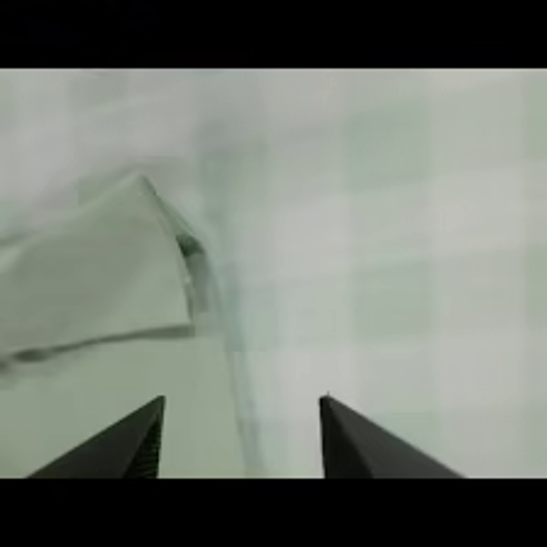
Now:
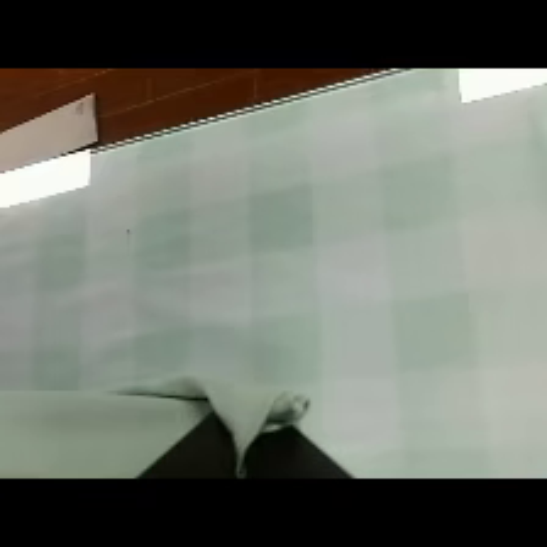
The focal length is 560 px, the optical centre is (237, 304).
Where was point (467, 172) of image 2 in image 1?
out of view
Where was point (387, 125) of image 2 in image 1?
out of view
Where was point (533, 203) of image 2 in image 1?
out of view
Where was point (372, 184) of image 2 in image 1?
out of view
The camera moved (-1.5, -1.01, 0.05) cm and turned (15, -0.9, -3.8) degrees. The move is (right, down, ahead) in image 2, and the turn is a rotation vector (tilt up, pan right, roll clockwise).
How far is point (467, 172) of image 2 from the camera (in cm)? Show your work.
Match in image 1: out of view, so can't triangulate
Depth ~ 30.4 cm
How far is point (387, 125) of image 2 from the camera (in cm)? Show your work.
Match in image 1: out of view, so can't triangulate
Depth ~ 32.5 cm
